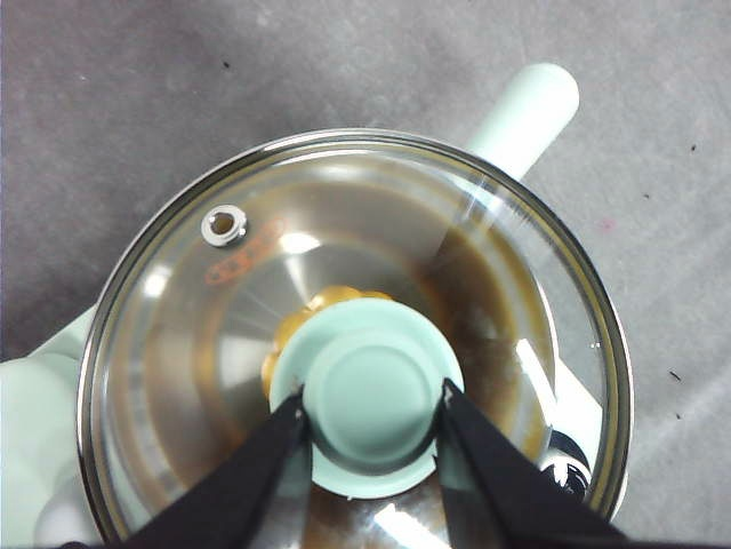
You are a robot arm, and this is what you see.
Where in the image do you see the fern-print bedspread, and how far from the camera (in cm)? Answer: I can't answer that: there isn't a fern-print bedspread in the photo.
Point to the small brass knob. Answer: I can't spot any small brass knob.
